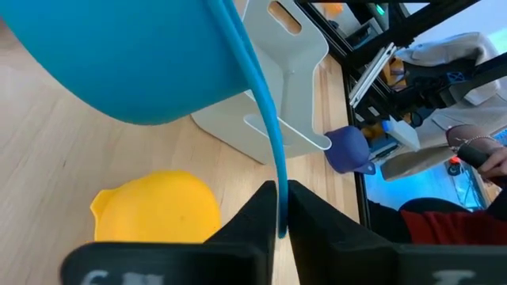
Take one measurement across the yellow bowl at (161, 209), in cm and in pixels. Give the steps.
True span ≈ 8.7 cm
Edge pixels: (90, 207), (218, 207)
Apparent span = 218 - 90 = 128 px
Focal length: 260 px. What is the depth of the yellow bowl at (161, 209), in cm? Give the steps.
Distance from the camera = focal length · true span / apparent span = 260 · 8.7 / 128 = 17.7 cm
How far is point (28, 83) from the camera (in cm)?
17.4
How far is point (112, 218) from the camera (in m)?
0.159
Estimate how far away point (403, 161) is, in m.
0.931
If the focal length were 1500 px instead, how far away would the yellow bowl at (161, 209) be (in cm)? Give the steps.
Distance from the camera = focal length · true span / apparent span = 1500 · 8.7 / 128 = 102.0 cm
